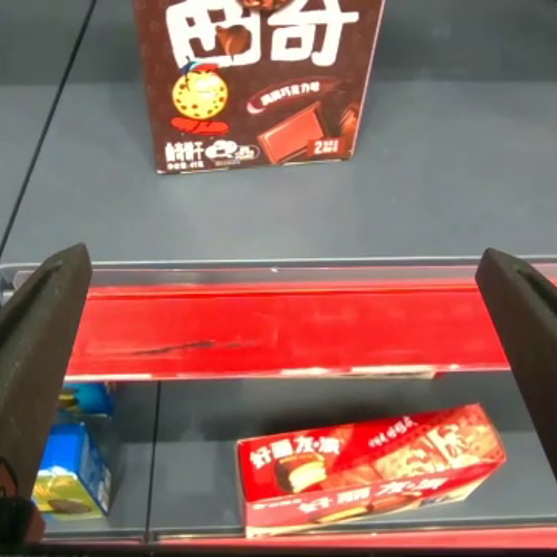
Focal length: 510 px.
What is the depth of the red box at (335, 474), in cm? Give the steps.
Physical span ~ 24.6 cm
Edges: (242, 490), (502, 448)
Span in pixels = sqrt((502 - 242)**2 + (490 - 448)**2) = 263 px
Depth = focal length * physical span / span in pixels = 510 * 24.6 / 263 = 47.7 cm
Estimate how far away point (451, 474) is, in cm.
46.7
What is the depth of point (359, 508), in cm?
49.0
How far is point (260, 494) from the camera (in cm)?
44.8
